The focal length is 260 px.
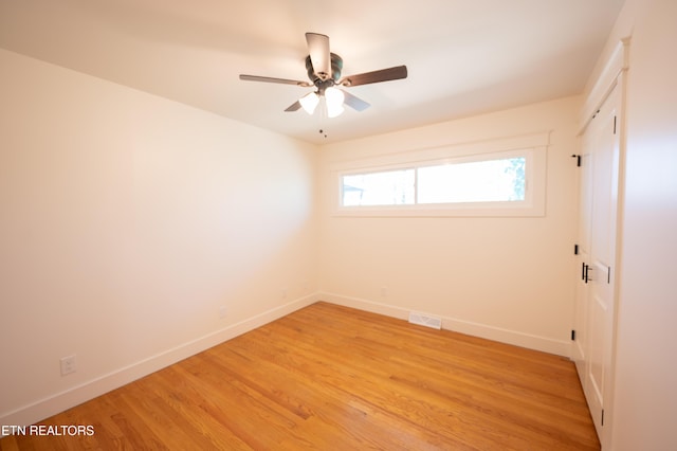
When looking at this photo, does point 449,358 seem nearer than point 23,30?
No

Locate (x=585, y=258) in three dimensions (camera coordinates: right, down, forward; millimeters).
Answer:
(1944, 262, 2066)

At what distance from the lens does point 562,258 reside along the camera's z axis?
253cm

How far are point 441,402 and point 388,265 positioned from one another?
184 centimetres

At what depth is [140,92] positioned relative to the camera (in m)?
2.29

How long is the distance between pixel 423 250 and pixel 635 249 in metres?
2.20

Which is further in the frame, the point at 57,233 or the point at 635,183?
the point at 57,233

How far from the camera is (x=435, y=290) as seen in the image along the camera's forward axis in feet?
10.6

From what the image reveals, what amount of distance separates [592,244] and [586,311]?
56cm

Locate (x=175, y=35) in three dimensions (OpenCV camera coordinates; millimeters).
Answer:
(-995, -1156, 1598)

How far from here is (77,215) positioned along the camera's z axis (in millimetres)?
1980

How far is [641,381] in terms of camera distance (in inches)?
40.8

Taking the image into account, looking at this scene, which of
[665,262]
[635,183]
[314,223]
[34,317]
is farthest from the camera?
[314,223]

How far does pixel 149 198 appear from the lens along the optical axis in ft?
7.74

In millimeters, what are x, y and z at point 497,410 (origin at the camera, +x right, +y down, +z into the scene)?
(1117, 1295, 1842)

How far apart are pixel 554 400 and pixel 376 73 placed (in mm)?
2600

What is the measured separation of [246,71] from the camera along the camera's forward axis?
6.55 feet

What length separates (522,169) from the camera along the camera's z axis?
108 inches

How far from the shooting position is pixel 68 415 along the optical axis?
1841 mm

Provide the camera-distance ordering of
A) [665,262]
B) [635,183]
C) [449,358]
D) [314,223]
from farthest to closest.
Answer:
[314,223]
[449,358]
[635,183]
[665,262]

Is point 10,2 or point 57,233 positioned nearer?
point 10,2

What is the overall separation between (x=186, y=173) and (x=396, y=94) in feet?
7.08

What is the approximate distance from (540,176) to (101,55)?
377 cm
